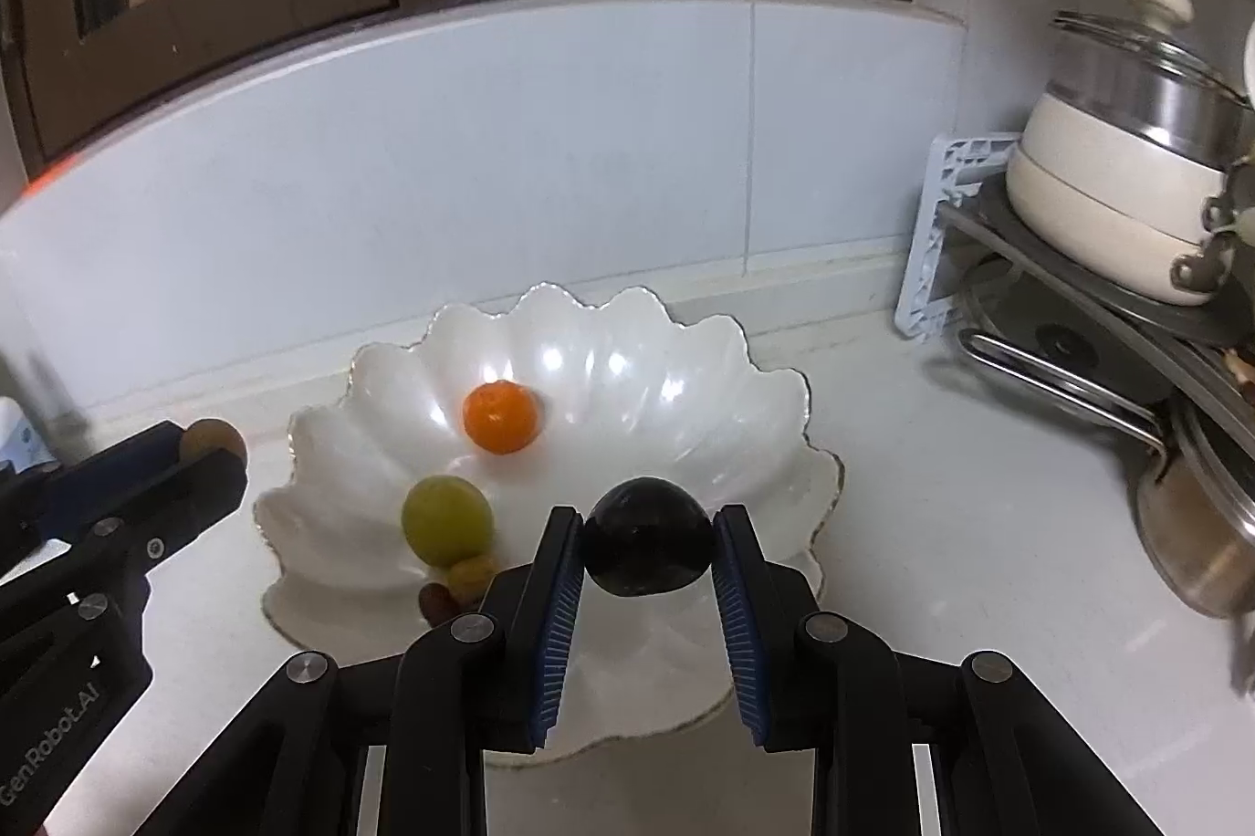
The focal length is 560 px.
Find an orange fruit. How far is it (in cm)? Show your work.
Location: (499, 412)
Opposite edges: (463, 417), (539, 417)
Size in pixels = 539 - 463 = 76 px
Physical size: about 4.7 cm
Distance = focal length * physical size / size in pixels = 560 * 4.7 / 76 = 34.6 cm
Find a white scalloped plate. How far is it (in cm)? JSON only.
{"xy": [641, 395], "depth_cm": 34.9}
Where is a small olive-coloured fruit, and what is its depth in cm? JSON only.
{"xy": [444, 515], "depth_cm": 25.5}
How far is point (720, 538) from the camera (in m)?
0.11
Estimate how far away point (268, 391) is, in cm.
34.5
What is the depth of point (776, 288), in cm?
41.2
